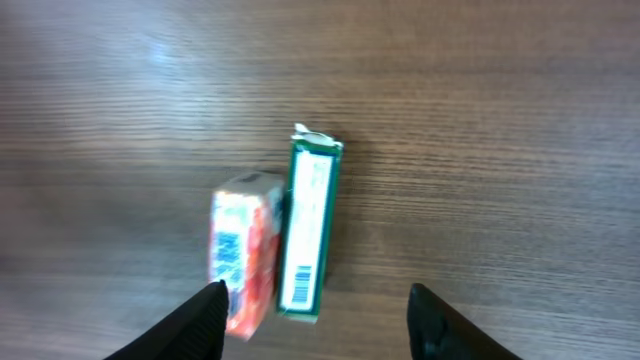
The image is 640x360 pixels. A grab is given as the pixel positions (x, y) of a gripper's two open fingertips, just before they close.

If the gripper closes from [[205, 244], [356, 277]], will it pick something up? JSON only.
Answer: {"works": true}

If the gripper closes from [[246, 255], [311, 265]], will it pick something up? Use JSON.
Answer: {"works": false, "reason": "too_narrow"}

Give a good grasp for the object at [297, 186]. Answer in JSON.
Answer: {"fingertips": [[210, 247], [362, 214]]}

